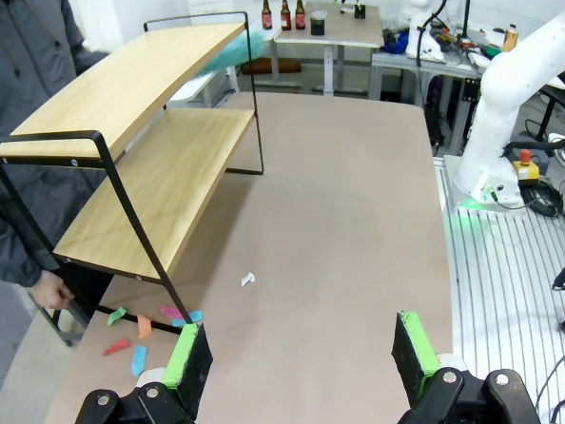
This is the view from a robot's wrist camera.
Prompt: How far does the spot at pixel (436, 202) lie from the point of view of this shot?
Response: The camera is 0.681 metres from the spot at pixel (436, 202).

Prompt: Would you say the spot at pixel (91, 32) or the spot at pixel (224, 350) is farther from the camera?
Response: The spot at pixel (91, 32), it's more distant.

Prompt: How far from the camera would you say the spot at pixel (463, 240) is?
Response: It's roughly 0.787 metres from the lens.

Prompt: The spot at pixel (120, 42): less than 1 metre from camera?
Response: nope

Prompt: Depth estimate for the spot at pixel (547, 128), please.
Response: 2.656 metres from the camera.

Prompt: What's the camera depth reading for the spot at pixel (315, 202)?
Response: The depth is 0.695 metres.

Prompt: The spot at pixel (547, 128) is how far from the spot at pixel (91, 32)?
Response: Roughly 3.898 metres in a straight line.

